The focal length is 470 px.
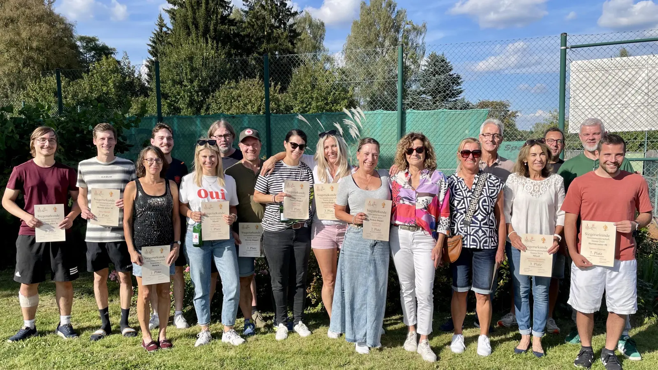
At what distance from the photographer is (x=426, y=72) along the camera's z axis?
23.9 feet

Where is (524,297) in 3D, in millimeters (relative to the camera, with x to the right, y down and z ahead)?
(1664, 953, 3961)

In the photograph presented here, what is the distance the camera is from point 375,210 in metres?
3.69

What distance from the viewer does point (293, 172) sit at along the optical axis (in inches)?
167

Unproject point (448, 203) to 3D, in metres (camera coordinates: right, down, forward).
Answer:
(0.96, 0.15, 3.76)

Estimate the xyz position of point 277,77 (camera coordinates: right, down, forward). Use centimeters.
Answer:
(-98, -205, 893)

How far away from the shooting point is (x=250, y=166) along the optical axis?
4457mm

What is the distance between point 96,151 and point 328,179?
451 cm

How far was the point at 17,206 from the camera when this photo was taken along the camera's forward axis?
423 cm

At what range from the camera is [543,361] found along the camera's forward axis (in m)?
3.89

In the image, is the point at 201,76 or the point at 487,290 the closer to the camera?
the point at 487,290

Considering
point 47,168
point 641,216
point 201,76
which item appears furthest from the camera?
point 201,76

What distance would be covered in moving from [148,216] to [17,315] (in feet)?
8.33

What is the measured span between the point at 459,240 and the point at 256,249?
72.4 inches

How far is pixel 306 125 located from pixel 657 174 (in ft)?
18.9

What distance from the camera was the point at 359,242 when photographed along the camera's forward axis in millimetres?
3902

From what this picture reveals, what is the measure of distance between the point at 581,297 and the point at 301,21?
4878cm

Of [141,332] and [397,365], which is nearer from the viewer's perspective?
[397,365]

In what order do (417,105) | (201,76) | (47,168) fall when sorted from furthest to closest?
(201,76)
(417,105)
(47,168)

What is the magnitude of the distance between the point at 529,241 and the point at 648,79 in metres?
3.49

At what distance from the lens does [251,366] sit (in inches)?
150

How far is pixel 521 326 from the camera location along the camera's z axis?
13.2ft
